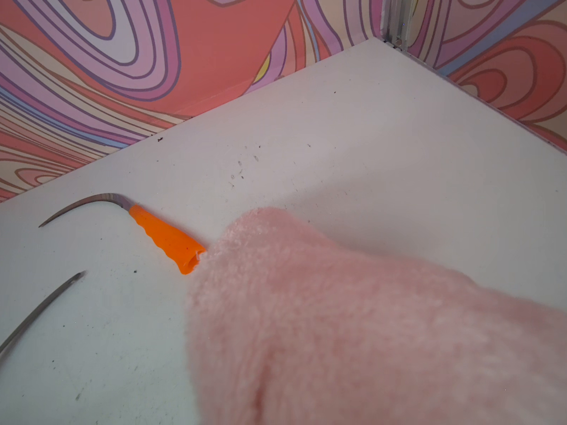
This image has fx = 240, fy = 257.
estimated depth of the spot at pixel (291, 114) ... 0.366 m.
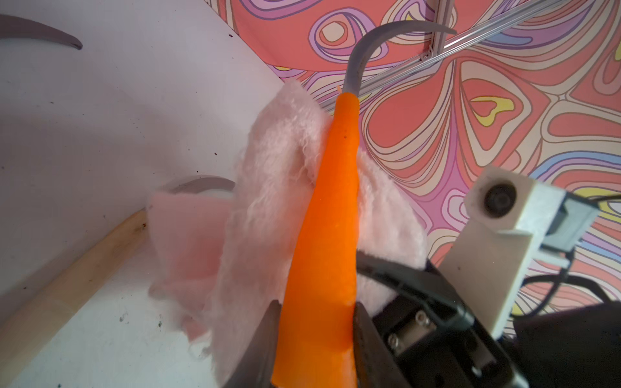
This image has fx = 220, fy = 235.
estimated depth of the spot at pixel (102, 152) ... 0.187 m.
